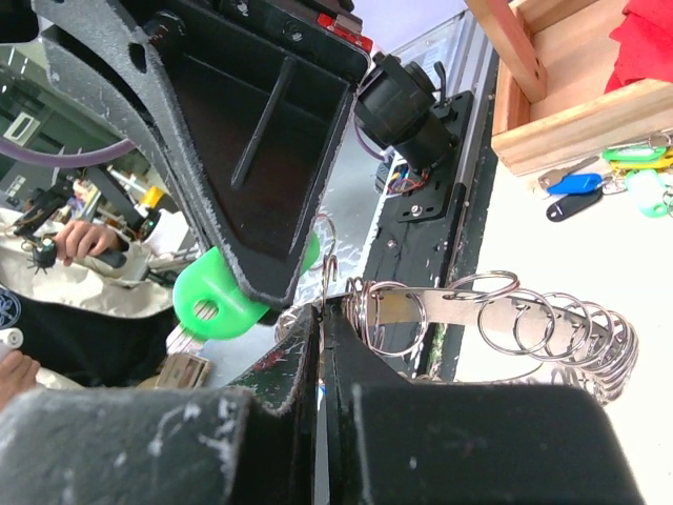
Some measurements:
### How far is the surface at (170, 229) from me, looking through this camera?
Options: 2.265 metres | 1.038 metres
1.038 metres

### The surface at (245, 204) from the surface at (170, 229), distance?
Options: 1.007 metres | 1.434 metres
1.007 metres

### Who is nearer to the camera, the surface at (426, 28) or the surface at (143, 289)?
Options: the surface at (143, 289) | the surface at (426, 28)
the surface at (426, 28)

### From the camera, how far is the surface at (294, 40)?
Options: 0.059 metres | 0.012 metres | 0.027 metres | 0.128 metres
0.128 metres

### How much distance lies between the surface at (338, 45) and the surface at (426, 28), point to point?
Options: 1.404 metres | 0.711 metres | 5.474 metres | 2.773 metres
0.711 metres

### What is the depth separation between the surface at (245, 204) and the surface at (31, 300), the farther of the two?
Options: 0.768 metres | 0.399 metres
0.768 metres

### Let me know whether the surface at (338, 45) is farther from the camera than 0.3 metres.
Options: No | Yes
No

### How far apart are the surface at (294, 40) and the surface at (143, 289) in real space, point to point?
Options: 1.041 metres | 1.877 metres | 6.093 metres | 3.381 metres
1.041 metres

